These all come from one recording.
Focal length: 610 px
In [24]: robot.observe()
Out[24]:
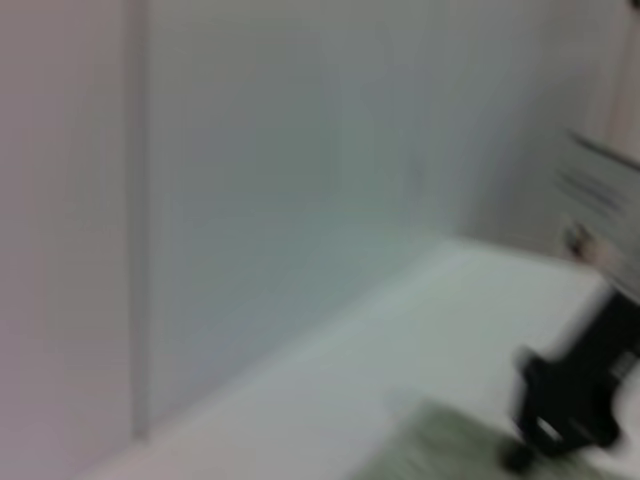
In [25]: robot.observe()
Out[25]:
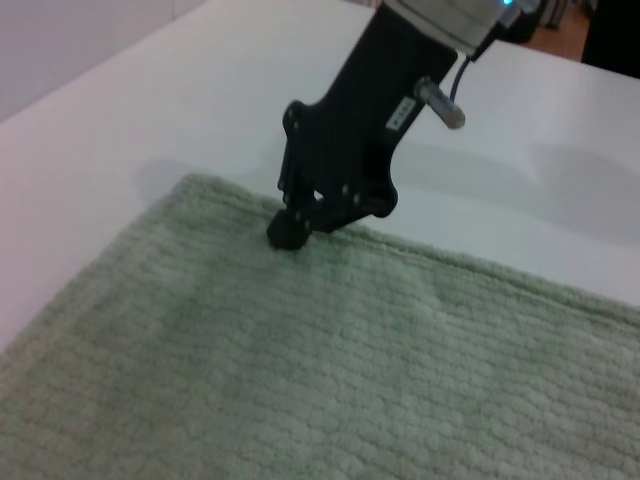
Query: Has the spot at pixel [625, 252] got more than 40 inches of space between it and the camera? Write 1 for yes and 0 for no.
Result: 0
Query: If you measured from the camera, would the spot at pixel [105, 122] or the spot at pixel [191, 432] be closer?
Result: The spot at pixel [191, 432].
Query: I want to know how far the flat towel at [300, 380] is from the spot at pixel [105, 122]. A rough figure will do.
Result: 10 inches.
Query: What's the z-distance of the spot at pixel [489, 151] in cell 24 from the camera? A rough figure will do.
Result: 36 inches.
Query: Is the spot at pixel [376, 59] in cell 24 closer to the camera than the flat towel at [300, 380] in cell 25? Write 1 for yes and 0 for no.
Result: 0
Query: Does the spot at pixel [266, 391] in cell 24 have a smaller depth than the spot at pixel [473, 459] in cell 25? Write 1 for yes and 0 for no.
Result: 0
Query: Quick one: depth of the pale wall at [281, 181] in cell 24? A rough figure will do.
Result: 21 inches.
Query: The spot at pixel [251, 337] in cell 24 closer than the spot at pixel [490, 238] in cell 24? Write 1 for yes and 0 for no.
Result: 1
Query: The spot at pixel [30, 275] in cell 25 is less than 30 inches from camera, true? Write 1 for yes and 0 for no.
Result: 1
